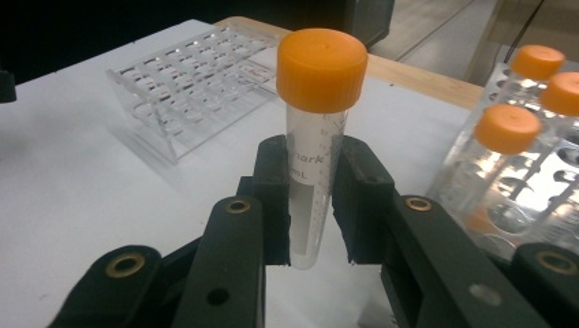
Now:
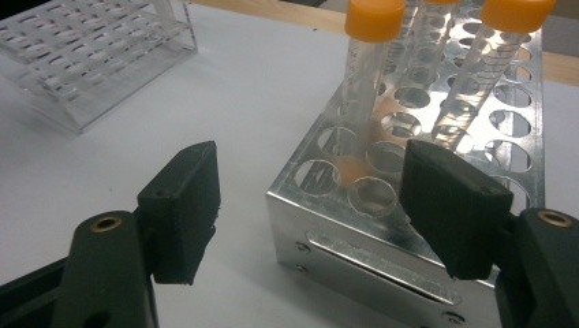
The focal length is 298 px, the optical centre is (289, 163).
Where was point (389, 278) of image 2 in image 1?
out of view
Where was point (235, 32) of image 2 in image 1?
hidden
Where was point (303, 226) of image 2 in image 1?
hidden
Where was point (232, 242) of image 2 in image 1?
[315, 296]
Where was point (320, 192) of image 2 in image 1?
hidden
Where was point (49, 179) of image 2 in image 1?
[150, 204]
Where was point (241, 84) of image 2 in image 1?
hidden
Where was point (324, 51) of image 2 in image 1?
[402, 107]
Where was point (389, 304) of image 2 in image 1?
out of view
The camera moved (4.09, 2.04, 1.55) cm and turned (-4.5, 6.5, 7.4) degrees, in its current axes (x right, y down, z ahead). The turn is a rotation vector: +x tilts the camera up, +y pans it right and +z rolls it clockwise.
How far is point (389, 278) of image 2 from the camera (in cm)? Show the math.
In image 1: out of view, so can't triangulate
Estimated depth ≈ 12.7 cm
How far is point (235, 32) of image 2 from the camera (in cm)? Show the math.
In image 1: hidden, so can't triangulate
Estimated depth ≈ 36.7 cm
